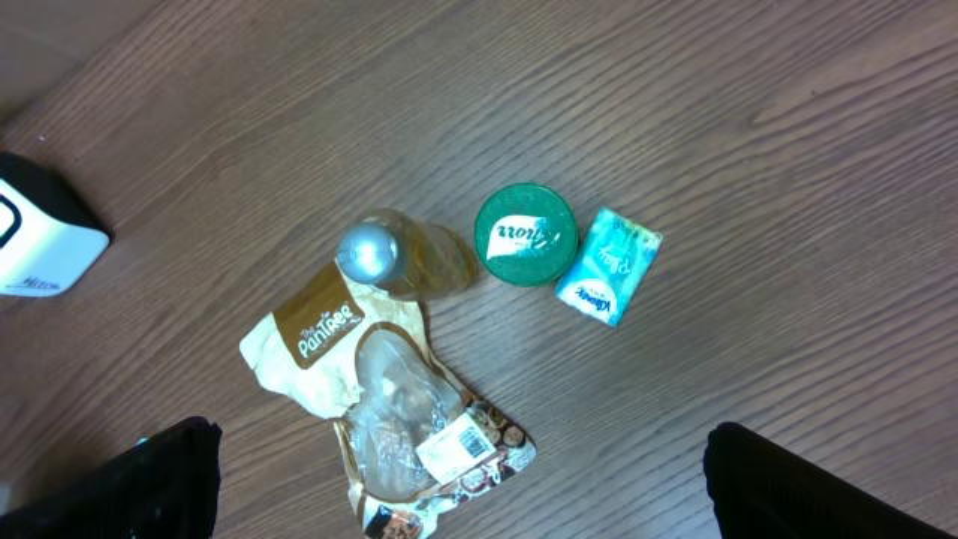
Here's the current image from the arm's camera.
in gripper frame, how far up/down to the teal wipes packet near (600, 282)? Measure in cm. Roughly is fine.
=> 8 down
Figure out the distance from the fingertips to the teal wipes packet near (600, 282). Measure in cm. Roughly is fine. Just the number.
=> 27
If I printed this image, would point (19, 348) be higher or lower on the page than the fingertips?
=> Higher.
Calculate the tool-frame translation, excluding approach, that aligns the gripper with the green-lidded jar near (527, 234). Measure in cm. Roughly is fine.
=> 3 right; 3 down
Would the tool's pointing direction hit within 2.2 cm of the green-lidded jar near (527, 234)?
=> No.
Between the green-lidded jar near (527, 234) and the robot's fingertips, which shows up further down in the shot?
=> The robot's fingertips.
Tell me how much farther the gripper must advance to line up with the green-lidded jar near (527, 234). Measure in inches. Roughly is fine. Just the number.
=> 8
